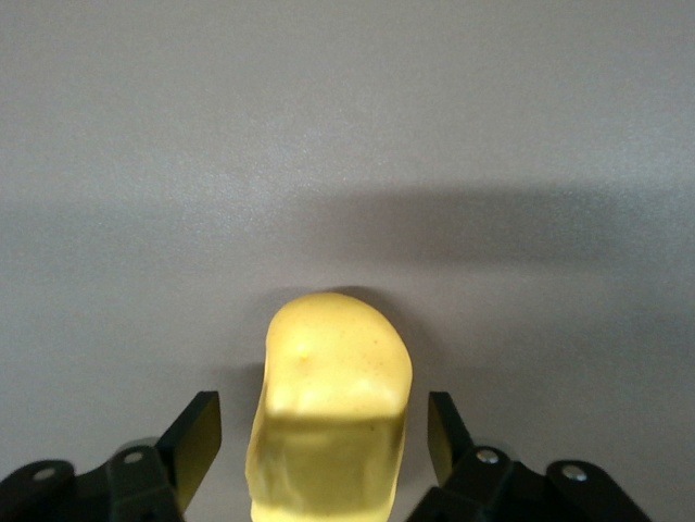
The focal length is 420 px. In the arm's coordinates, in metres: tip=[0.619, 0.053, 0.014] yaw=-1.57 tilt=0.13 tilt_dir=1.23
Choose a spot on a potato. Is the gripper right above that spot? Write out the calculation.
Potato: at (329, 408)
Going straight down, the gripper lands at: (324, 424)
Error right in the picture ≈ 0.009 m
Error up in the picture ≈ 0.020 m
Picture right, in the arm's axes = (cos(yaw), sin(yaw)) = (cos(-1.57), sin(-1.57)) = (0.001, -1.000)
Picture up, in the arm's axes = (-sin(yaw), cos(yaw)) = (1.000, 0.001)
Move = error right × picture right + error up × picture up = 0.009 × (0.001, -1.000) + 0.020 × (1.000, 0.001) = (0.020, -0.009) m
Target = tip + move = (0.619, 0.053) + (0.020, -0.009) = (0.639, 0.044) m
Distance to move = √(0.020² + (-0.009)²) = 0.022 m
Lined up (within 0.02 m)? 0.022 ≥ 0.02, so no
